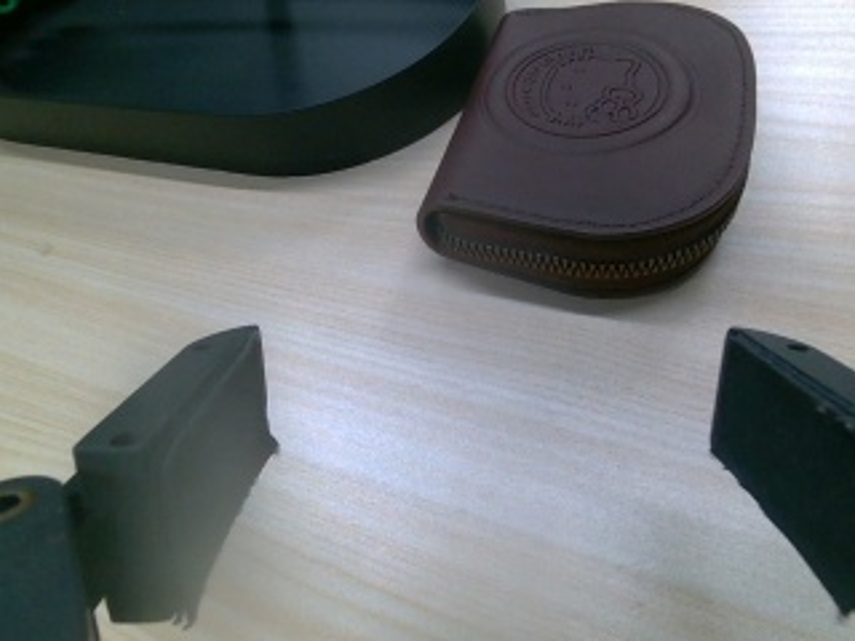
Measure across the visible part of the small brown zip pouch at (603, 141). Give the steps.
Real size ≈ 8.4 cm
Opposite edges: (467, 104), (743, 181)
Apparent size = √((743 − 467)² + (181 − 104)²) = 287 px
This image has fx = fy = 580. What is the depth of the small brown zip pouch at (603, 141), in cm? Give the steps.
Distance from the camera = focal length × real size ÷ apparent size = 580 × 8.4 ÷ 287 = 17.0 cm
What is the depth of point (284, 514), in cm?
15.0
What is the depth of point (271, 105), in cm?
24.3
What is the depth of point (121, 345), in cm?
19.1
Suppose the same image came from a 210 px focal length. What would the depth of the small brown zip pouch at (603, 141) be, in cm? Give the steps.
Distance from the camera = focal length × real size ÷ apparent size = 210 × 8.4 ÷ 287 = 6.1 cm
